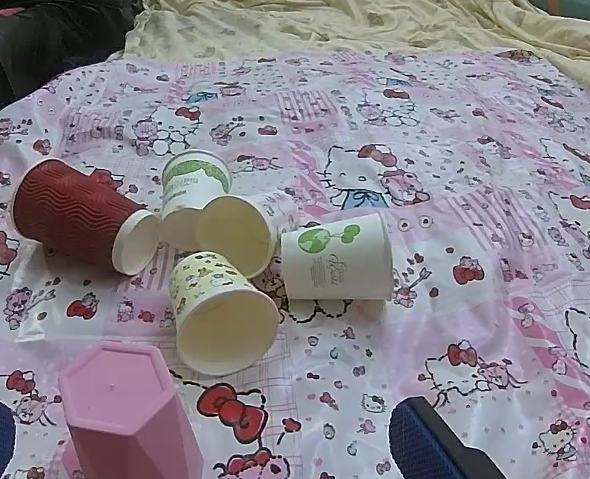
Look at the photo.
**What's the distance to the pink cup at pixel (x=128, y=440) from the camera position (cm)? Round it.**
That's 16 centimeters.

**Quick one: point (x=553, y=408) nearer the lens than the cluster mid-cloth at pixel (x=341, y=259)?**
yes

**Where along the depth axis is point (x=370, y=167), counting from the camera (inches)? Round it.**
21 inches or so.

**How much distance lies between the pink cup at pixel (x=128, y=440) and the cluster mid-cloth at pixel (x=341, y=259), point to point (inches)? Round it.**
Estimated: 8 inches.

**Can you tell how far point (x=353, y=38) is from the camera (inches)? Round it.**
Its depth is about 43 inches.

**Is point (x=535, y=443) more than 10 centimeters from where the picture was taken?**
yes

